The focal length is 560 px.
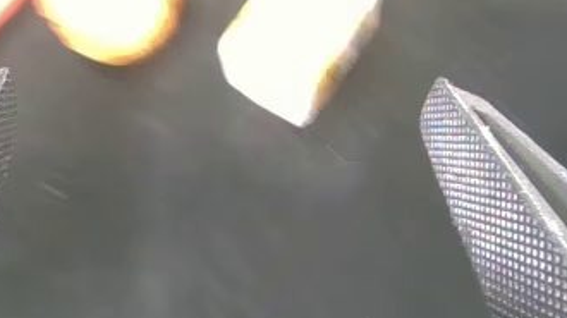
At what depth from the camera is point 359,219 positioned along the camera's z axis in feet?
0.976

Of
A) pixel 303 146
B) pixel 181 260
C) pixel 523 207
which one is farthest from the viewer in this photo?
pixel 303 146

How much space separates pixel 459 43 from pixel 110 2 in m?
0.199

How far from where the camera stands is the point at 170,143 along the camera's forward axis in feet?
1.037

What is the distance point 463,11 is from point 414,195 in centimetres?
11.6

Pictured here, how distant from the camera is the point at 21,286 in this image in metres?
0.288

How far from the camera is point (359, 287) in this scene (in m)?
0.286

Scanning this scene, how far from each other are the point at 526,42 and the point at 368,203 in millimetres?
127

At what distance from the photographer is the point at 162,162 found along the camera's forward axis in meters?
0.312

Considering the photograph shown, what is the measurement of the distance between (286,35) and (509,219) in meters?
0.203

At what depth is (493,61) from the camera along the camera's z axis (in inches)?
12.86

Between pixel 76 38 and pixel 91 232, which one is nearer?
pixel 91 232

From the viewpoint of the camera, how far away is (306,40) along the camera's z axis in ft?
0.950

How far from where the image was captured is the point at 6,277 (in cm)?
29.1

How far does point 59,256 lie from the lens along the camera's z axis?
0.294 meters

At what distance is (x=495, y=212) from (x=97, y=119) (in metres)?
0.264

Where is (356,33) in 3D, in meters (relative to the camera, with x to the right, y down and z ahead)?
(0.038, -0.068, 0.309)

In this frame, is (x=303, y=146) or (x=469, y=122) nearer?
(x=469, y=122)

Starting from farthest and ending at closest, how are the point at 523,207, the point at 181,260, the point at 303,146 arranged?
the point at 303,146
the point at 181,260
the point at 523,207

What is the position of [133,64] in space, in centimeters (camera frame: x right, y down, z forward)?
(-9.4, -5.9, 33.9)

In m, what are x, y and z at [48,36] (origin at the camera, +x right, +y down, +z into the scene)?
(-0.158, -0.082, 0.352)

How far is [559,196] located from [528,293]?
0.056ft
